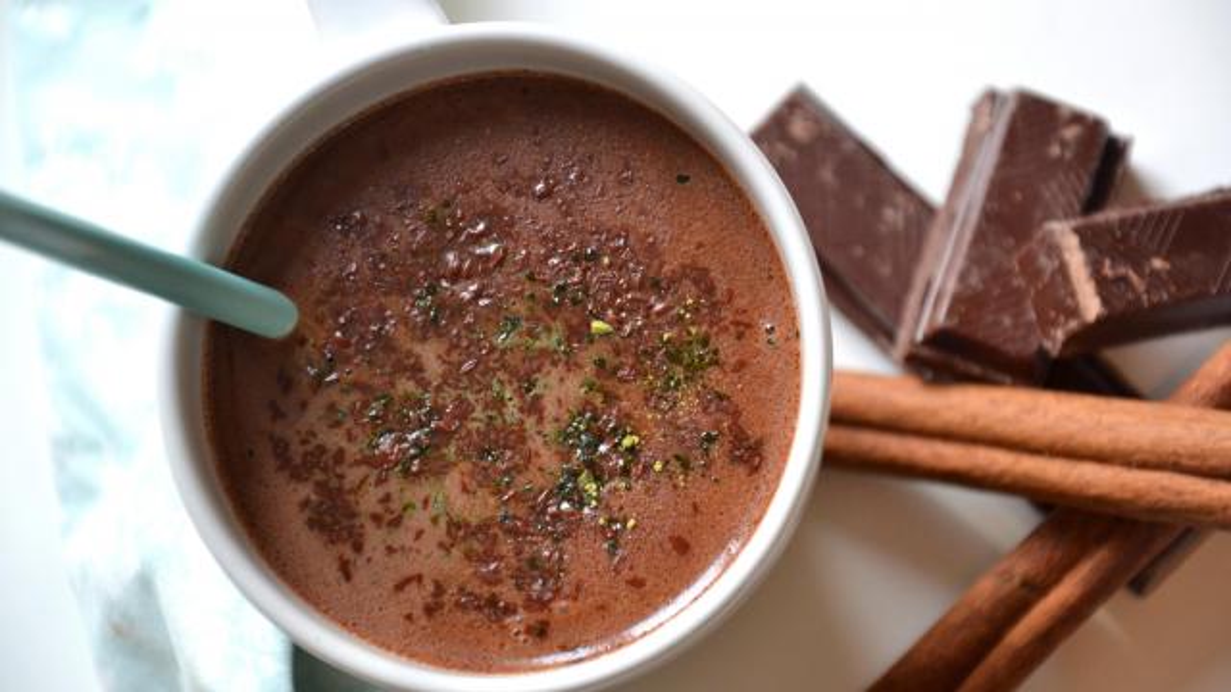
Question: What's the distance to the chocolate piece @ [993, 231] from the camera position?
Answer: 30.0 cm

Question: Let me know the length of the chocolate piece @ [993, 231].
Answer: 4.2 cm

